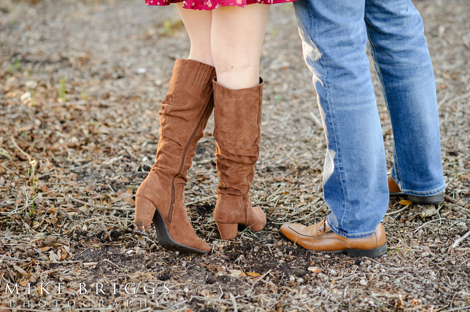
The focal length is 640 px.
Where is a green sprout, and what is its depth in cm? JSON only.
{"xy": [33, 199], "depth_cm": 182.6}
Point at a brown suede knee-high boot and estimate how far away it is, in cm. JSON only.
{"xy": [176, 157], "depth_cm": 164.7}
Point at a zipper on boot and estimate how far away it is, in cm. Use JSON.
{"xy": [184, 156], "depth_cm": 166.3}
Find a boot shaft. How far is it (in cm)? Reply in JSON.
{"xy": [183, 116], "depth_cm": 162.2}
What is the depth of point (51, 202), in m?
1.91
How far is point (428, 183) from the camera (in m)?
1.80
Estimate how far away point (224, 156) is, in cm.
162.0
